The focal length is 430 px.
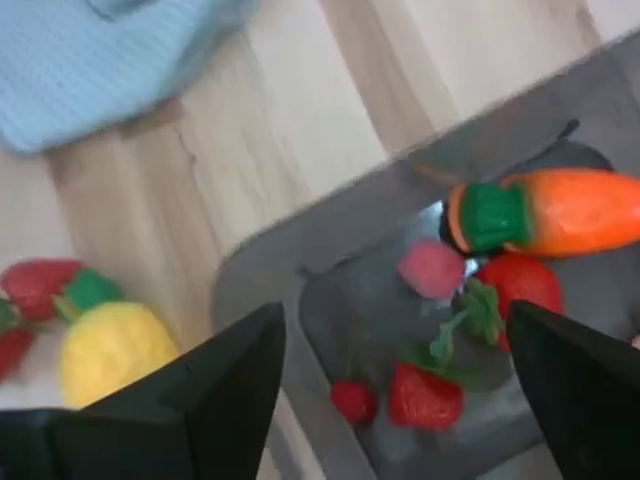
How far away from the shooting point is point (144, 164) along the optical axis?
24.5cm

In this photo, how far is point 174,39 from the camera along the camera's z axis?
0.232 meters

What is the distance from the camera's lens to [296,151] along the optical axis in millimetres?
234

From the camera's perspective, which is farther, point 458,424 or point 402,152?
point 402,152

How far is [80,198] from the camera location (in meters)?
0.248

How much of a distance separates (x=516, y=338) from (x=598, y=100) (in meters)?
0.131

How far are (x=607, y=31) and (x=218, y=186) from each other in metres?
0.224

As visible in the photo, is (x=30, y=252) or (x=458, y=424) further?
(x=30, y=252)

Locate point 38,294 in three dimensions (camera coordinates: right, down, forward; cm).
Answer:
(-13.3, 2.6, 21.5)

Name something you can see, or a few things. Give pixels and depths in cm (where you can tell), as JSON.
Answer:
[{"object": "orange carrot", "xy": [555, 214], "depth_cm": 17.1}, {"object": "tupperware", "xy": [263, 287]}, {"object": "pink berry", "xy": [432, 267], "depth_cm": 19.2}]

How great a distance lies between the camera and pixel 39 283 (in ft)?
0.709

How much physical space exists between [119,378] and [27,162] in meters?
0.147

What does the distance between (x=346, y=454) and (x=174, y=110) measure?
20.2cm

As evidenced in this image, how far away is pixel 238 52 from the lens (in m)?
0.247

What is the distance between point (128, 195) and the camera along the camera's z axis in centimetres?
24.4

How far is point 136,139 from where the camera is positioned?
248 millimetres

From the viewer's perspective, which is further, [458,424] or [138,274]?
[138,274]

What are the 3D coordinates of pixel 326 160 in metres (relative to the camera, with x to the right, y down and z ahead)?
(0.004, -0.042, 0.230)
